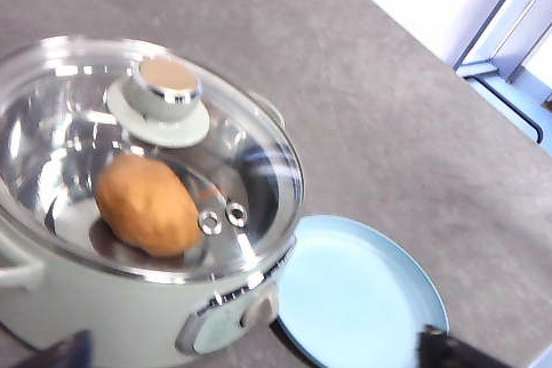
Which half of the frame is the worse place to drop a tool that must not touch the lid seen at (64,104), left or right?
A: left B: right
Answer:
A
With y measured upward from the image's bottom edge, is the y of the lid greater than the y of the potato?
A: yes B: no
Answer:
A
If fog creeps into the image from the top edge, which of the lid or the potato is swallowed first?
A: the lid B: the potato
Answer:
A
